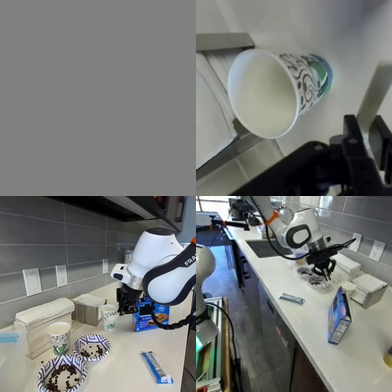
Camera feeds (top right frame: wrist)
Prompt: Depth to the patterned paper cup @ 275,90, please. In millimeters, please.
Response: Approximately 250 mm

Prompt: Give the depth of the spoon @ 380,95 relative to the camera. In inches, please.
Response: Approximately 5.8 in

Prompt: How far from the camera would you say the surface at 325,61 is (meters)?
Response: Approximately 0.309 m

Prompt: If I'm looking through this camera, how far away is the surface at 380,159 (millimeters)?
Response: Approximately 135 mm

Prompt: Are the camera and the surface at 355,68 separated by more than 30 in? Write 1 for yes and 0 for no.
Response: 0

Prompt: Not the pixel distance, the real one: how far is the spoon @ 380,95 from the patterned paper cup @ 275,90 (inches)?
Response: Approximately 5.0 in

